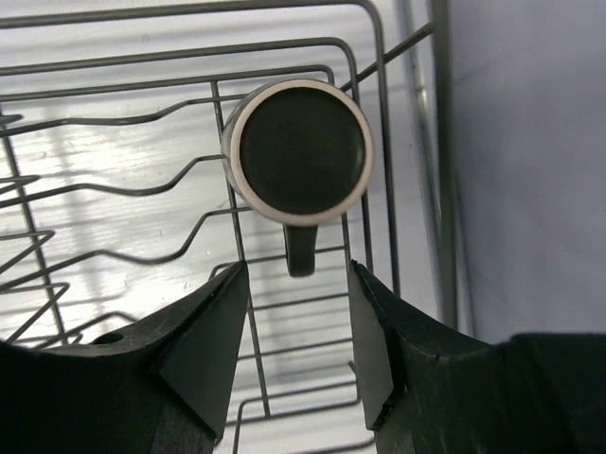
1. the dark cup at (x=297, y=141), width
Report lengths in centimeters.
Looks like 4.8 cm.
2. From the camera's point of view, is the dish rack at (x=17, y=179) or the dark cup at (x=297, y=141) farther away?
I'd go with the dish rack.
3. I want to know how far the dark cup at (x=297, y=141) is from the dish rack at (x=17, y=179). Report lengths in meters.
Around 0.188 m, point to point.
